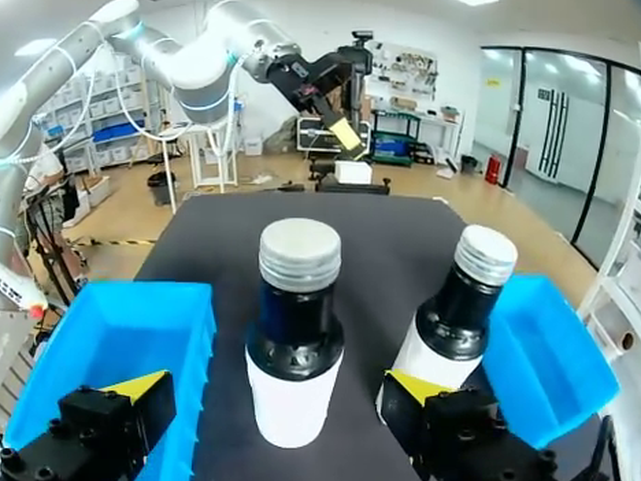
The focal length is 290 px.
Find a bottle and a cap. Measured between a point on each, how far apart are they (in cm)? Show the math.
Bottle: pixel (296, 337), depth ≈ 14.9 cm
Cap: pixel (299, 252), depth ≈ 12.6 cm
Gap across the image ≈ 4.2 cm
Depth gap = 14.9 - 12.6 = 2.3 cm
Distance = sqrt(gap across the image^2 + depth gap^2) = sqrt(4.2^2 + 2.3^2) = 4.8 cm
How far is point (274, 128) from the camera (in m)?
3.723
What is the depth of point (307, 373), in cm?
15.5
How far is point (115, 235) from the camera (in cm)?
200.4
